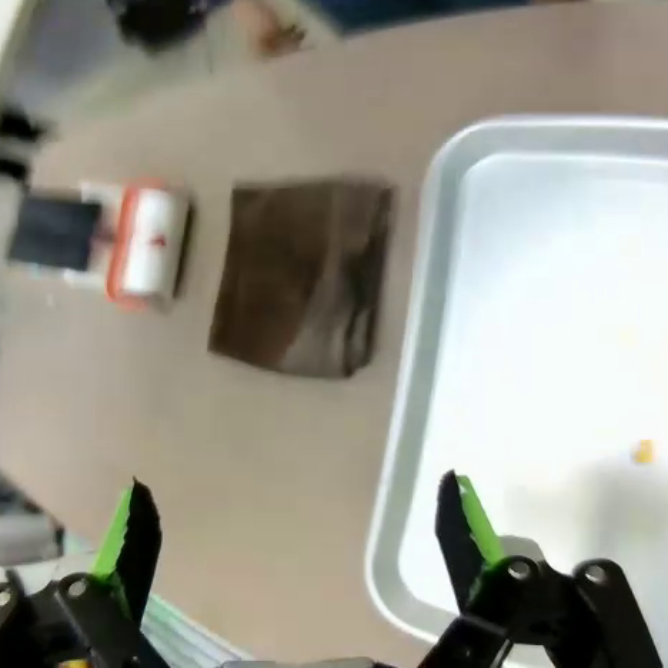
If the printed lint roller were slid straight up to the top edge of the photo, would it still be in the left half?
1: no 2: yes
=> 2
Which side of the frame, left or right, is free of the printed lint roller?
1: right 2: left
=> 1
